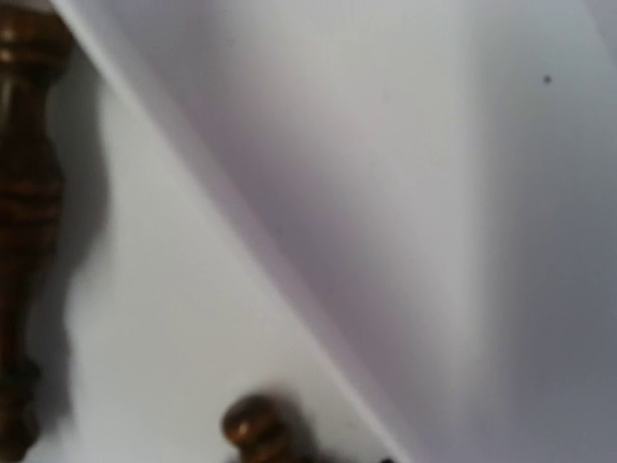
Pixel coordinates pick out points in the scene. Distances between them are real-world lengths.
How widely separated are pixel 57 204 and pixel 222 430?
0.049 metres

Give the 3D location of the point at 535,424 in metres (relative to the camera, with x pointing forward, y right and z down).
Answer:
(0.100, 0.052, 0.043)

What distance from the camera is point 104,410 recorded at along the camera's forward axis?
0.283ft

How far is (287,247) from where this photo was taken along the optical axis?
8.4cm

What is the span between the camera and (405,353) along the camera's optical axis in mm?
90

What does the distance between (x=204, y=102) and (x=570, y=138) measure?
0.069 meters

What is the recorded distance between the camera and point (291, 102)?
8.1 centimetres

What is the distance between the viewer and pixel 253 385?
8.8 cm

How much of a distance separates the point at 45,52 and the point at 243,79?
0.104 ft

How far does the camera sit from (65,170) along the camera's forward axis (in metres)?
0.077

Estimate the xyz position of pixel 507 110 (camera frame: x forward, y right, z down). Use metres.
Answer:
(0.085, 0.038, -0.022)

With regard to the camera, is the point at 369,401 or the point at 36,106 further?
the point at 369,401

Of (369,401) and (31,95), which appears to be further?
(369,401)

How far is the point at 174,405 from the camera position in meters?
0.087

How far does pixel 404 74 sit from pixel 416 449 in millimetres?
74

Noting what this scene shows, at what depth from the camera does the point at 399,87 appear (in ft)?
0.268

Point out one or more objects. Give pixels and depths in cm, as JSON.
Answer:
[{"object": "dark knob", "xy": [253, 428], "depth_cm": 8.4}]
